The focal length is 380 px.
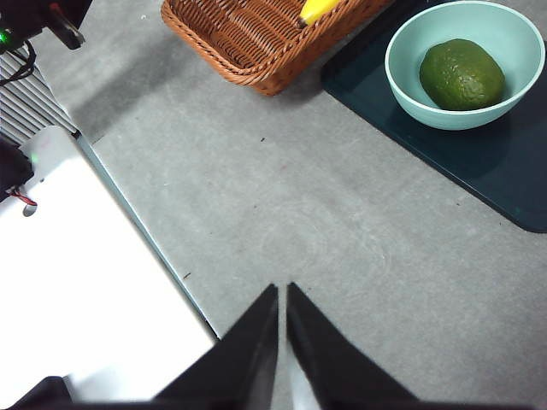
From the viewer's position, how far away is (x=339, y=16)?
14.25 inches

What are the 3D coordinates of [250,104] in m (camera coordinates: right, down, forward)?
(-0.033, -0.111, 0.431)

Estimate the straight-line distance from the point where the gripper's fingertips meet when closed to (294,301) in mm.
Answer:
18

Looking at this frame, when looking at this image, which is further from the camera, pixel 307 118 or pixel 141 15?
pixel 141 15

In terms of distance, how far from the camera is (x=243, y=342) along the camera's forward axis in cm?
8.5

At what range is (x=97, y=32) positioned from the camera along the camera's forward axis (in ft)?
1.86

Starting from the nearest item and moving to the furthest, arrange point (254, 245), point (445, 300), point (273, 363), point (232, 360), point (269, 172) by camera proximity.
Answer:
point (232, 360), point (273, 363), point (445, 300), point (254, 245), point (269, 172)

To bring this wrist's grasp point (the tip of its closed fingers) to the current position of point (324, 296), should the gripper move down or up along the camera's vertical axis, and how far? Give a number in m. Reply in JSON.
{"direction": "down", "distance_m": 0.048}

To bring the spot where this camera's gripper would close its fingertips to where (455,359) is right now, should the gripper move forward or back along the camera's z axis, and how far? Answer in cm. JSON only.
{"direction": "forward", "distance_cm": 15.6}

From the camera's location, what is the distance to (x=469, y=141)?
1.117ft

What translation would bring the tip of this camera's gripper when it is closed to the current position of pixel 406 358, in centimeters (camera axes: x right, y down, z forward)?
(9.3, 8.5, 16.5)

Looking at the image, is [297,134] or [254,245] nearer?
[254,245]

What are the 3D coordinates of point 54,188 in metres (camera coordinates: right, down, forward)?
(-0.267, -0.018, 0.457)

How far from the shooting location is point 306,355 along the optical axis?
0.08 m

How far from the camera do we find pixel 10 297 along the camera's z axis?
408 millimetres

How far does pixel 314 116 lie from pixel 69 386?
345mm

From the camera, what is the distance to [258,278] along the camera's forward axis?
0.34 metres

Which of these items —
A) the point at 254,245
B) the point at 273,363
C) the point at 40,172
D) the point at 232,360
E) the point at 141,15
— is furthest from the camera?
the point at 141,15

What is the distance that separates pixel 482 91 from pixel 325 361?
302mm

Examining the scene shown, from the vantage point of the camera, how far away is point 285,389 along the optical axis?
0.30m

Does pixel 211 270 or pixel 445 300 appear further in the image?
pixel 211 270

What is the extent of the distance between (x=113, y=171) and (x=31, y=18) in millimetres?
167

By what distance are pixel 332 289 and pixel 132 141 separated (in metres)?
0.29

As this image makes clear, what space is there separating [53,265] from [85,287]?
0.175 ft

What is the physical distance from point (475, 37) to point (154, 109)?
352 mm

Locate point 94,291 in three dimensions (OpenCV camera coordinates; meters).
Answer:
(-0.184, 0.087, 0.383)

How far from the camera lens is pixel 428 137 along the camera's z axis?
13.87 inches
